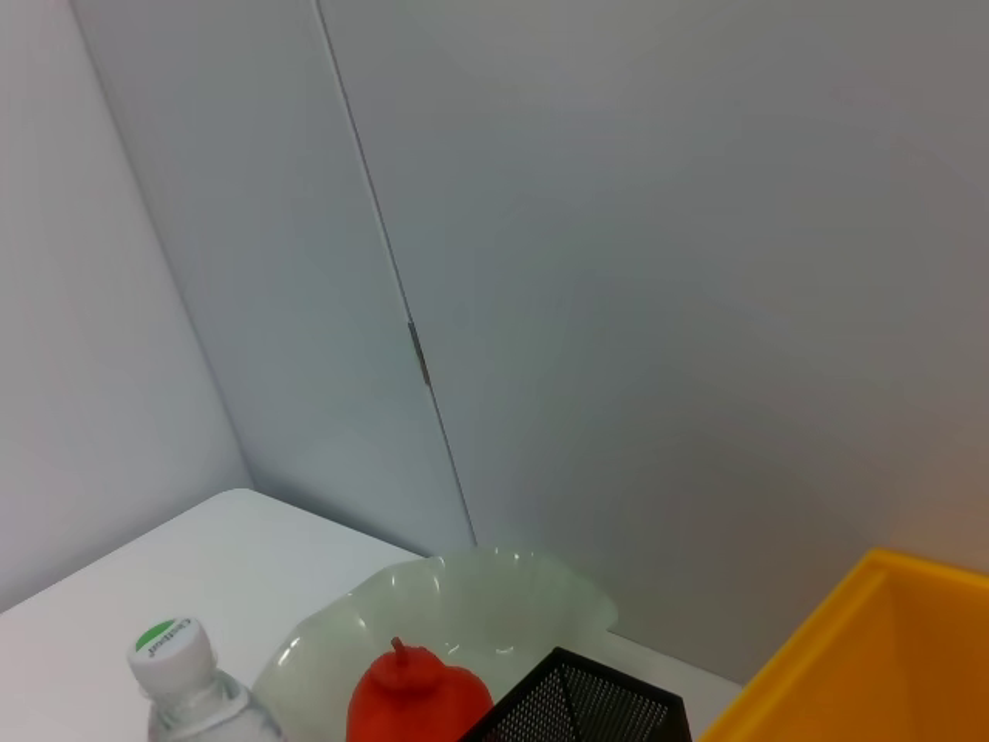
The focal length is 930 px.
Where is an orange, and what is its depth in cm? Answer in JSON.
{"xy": [407, 701], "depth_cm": 51.5}
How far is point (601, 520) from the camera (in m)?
0.57
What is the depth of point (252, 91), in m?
0.66
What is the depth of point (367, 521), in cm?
82.9
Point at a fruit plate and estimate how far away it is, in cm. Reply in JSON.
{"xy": [526, 583], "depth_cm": 61.0}
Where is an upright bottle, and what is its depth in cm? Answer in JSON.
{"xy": [173, 657], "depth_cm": 39.0}
